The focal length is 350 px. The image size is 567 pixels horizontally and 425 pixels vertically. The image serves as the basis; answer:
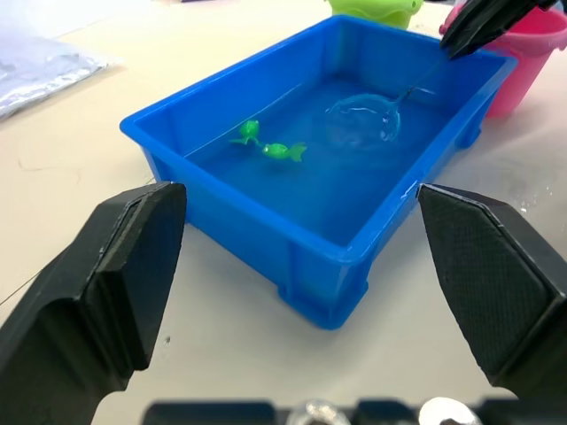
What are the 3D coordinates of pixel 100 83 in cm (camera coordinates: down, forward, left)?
(-17.3, 46.2, 24.3)

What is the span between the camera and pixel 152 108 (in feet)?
0.800

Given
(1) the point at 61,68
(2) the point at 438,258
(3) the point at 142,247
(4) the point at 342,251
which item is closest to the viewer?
(3) the point at 142,247

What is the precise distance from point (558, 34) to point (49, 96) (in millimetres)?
547

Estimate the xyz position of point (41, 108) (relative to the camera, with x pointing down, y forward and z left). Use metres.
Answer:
(-0.126, 0.418, 0.293)

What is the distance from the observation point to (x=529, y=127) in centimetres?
36.5

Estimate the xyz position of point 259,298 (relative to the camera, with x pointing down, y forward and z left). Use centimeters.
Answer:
(5.7, 22.8, 1.5)

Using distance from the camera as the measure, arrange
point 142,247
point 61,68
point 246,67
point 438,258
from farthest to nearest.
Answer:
point 61,68, point 246,67, point 438,258, point 142,247

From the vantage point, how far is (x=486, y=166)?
32.5 cm

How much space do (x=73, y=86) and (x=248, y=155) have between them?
0.300m

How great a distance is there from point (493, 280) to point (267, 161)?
0.246 m

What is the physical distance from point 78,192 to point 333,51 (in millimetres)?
301

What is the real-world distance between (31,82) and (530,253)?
0.535 meters

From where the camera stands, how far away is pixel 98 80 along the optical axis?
465 millimetres

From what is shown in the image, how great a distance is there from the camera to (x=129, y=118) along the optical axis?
238 mm

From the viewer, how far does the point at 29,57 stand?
0.473 m

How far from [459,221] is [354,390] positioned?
0.146 metres

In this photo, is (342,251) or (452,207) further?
(342,251)

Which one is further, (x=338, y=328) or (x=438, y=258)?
(x=338, y=328)

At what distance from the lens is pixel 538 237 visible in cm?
6.4

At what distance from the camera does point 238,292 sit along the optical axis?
0.231 meters

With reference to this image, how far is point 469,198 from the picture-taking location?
0.077 meters

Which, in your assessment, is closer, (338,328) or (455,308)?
(455,308)
